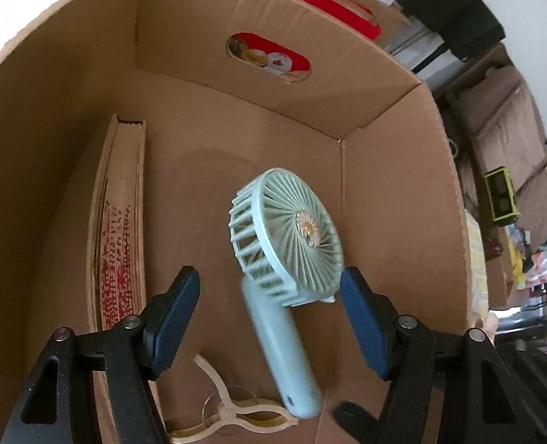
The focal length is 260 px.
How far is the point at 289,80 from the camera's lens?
0.605 ft

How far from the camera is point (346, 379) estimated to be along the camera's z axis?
0.515 feet

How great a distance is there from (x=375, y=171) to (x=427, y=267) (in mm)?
93

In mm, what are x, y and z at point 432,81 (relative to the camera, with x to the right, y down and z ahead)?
(690, -588, 831)

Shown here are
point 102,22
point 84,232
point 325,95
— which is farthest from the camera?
point 325,95

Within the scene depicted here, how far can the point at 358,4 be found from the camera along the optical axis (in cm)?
32.1

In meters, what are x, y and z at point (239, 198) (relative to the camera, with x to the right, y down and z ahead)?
(-0.019, -0.013, 0.139)

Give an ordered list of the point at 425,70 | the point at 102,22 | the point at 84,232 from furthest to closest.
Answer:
the point at 425,70 → the point at 84,232 → the point at 102,22

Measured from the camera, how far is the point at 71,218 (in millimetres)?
126

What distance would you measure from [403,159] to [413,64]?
3.098 feet

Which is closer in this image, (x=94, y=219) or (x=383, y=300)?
(x=383, y=300)

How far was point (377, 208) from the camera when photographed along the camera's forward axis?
18.2 centimetres

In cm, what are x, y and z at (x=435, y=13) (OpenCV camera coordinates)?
(40.6, -50.2, 37.6)

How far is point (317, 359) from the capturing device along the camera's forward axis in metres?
0.174

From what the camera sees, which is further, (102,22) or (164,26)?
(164,26)

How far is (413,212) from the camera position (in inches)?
5.86

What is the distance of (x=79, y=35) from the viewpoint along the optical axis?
2.98 inches

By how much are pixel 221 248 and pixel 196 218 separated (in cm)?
2.6

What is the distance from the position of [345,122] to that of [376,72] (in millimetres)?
64

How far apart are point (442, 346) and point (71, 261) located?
188 millimetres

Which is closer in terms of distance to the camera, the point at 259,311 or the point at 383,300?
the point at 383,300

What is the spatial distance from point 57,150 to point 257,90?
161 millimetres

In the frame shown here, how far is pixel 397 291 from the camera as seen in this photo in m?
0.144
